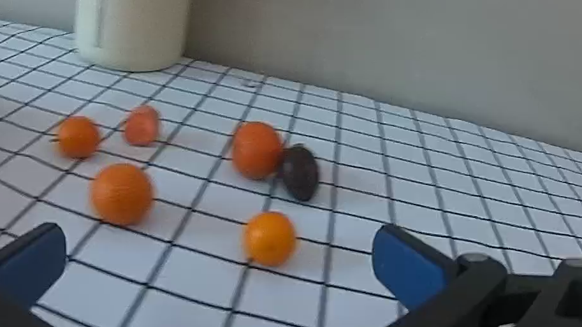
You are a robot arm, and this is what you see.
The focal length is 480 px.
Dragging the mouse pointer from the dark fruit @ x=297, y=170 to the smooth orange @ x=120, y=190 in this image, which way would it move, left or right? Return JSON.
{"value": "left"}
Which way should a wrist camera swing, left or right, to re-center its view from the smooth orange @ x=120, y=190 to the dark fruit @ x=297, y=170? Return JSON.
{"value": "right"}
